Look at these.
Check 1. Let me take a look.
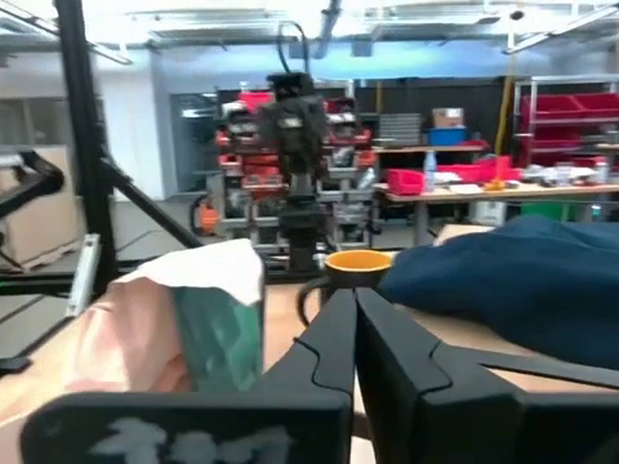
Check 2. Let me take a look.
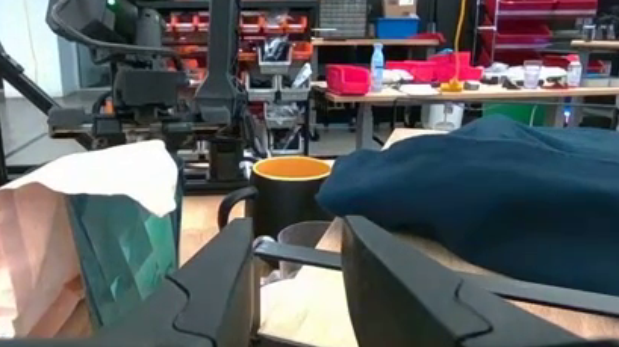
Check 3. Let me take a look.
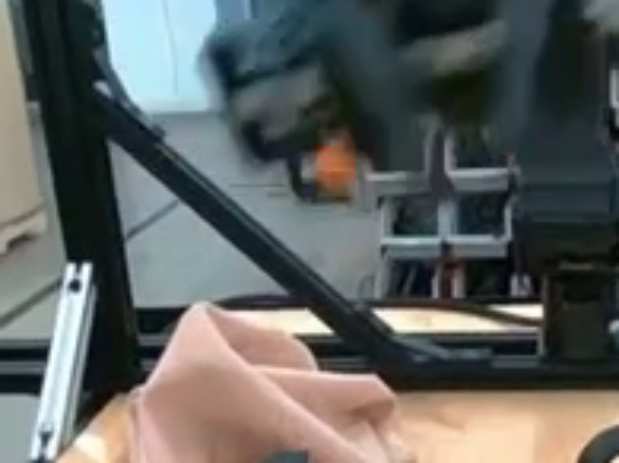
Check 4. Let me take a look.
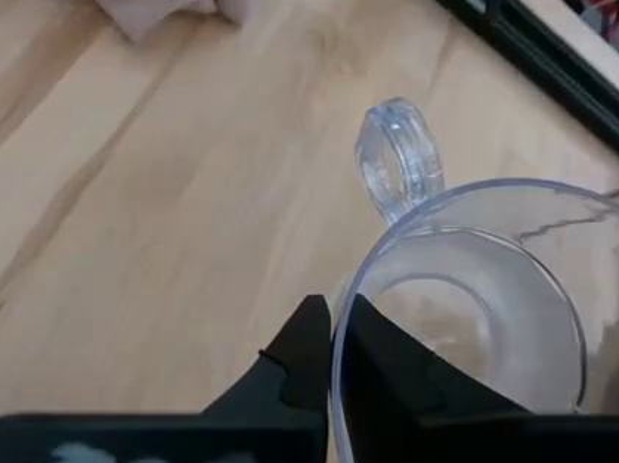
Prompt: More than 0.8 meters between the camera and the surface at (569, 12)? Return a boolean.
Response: false

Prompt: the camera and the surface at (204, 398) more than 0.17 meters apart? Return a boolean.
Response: true

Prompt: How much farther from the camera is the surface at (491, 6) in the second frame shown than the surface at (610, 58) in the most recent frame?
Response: 3.67 meters

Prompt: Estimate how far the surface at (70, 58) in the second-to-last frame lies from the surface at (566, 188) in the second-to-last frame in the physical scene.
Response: around 0.35 meters

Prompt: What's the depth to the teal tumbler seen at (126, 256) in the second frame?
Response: around 0.33 meters

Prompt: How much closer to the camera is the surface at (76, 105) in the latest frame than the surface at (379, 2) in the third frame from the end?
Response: 4.00 meters

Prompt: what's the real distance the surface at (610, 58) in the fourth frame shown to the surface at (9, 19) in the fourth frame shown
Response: around 0.68 meters

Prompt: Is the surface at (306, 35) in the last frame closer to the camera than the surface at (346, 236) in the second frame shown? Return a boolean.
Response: false

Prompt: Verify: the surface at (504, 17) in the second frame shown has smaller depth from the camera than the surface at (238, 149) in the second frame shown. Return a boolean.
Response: false

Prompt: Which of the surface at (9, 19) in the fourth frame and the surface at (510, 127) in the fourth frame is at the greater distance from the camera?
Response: the surface at (510, 127) in the fourth frame

